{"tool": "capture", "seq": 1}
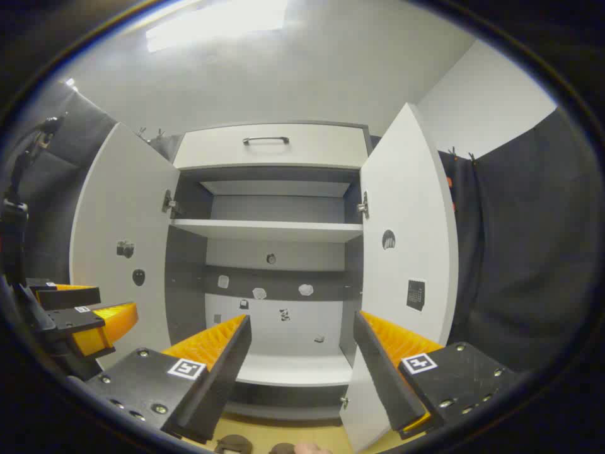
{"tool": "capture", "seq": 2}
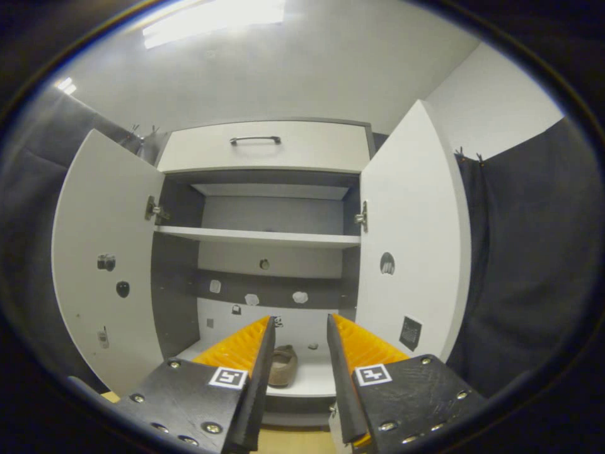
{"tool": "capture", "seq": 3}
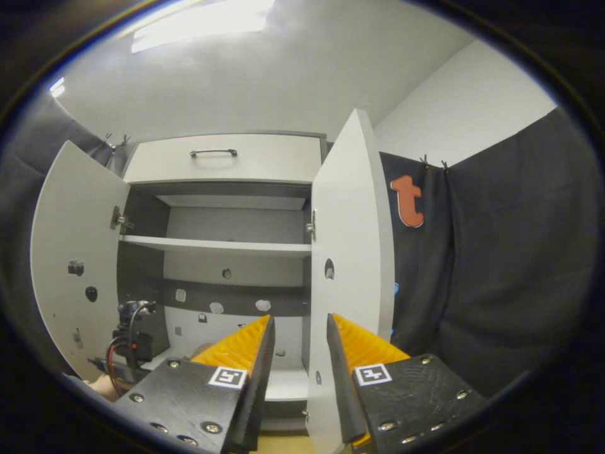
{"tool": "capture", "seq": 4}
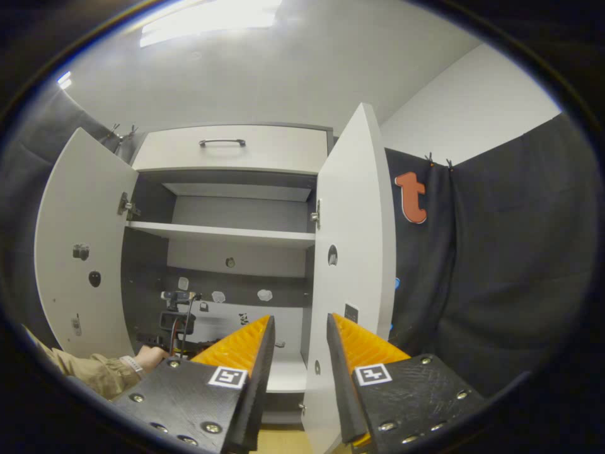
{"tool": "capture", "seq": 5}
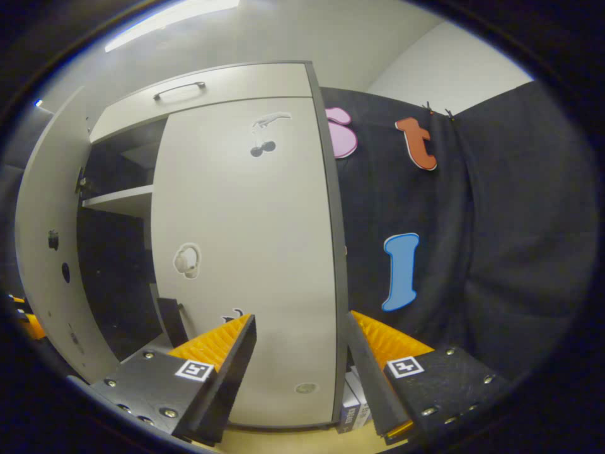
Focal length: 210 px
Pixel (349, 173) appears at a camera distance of 60 cm.
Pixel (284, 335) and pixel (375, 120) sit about 81 cm from each other.
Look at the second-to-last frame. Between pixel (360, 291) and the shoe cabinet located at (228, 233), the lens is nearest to pixel (360, 291).
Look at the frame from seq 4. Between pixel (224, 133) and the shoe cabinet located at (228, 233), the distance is 29 cm.
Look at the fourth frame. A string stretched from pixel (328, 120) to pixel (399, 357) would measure 247 cm.
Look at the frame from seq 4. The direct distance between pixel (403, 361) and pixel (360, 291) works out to 12 cm.
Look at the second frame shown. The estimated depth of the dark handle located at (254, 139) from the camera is 42 cm.
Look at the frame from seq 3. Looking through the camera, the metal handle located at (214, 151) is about 41 cm away.
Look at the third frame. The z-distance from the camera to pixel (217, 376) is 6 cm.
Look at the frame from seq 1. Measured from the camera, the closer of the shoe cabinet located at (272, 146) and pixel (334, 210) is the shoe cabinet located at (272, 146).
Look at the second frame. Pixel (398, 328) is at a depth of 20 cm.
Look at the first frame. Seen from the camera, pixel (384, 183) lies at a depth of 32 cm.
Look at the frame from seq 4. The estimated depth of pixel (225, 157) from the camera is 42 cm.
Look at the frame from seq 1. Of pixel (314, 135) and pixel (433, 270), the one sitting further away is pixel (314, 135).
